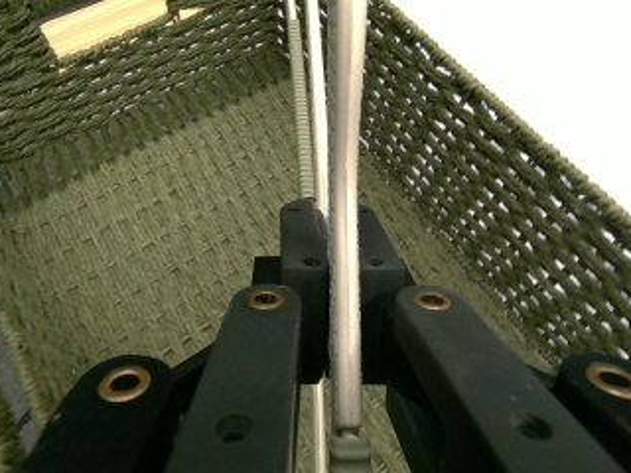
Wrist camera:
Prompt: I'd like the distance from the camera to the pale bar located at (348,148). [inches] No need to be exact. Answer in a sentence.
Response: Judging by eye, the pale bar located at (348,148) is 3 in from the camera.

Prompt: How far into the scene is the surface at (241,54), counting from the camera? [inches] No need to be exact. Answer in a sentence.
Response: The surface at (241,54) has a depth from the camera of 14 in.

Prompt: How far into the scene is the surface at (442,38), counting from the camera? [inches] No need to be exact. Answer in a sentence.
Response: The distance from the camera to the surface at (442,38) is 16 in.

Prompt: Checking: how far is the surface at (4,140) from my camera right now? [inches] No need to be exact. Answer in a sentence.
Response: In this image, the depth of the surface at (4,140) is roughly 11 in.

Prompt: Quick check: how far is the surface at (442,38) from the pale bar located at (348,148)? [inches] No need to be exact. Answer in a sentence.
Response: The actual distance between the surface at (442,38) and the pale bar located at (348,148) is close to 15 in.

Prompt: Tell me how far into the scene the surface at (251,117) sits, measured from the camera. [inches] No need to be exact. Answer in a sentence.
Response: The depth at the surface at (251,117) is 13 in.

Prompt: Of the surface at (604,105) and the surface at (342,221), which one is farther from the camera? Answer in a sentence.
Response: Of the surface at (342,221) and the surface at (604,105), the one sitting further away is the surface at (604,105).

